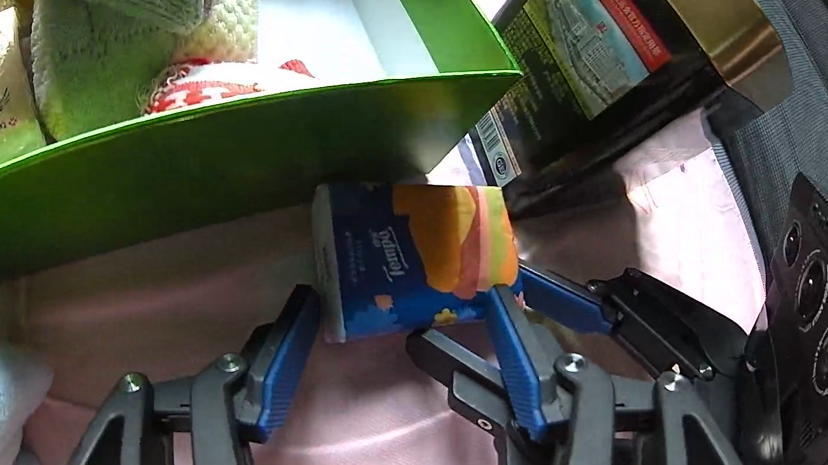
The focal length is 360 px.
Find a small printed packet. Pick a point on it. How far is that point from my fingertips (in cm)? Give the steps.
Where the fingertips would meet: at (405, 296), depth ~ 13.1 cm
Small printed packet: at (406, 257), depth ~ 11.4 cm
Forward = object depth - fingertip depth = 11.4 - 13.1 = -1.7 cm
Right of the fingertips ~ 0.0 cm
Down from the fingertips ~ -1.7 cm
Distance = sqrt(forward**2 + right**2 + down**2) = sqrt((-1.7)**2 + 0.0**2 + (-1.7)**2) = 2.4 cm
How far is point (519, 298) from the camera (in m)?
0.140
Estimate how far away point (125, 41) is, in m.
0.082
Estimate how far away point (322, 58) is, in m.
0.162
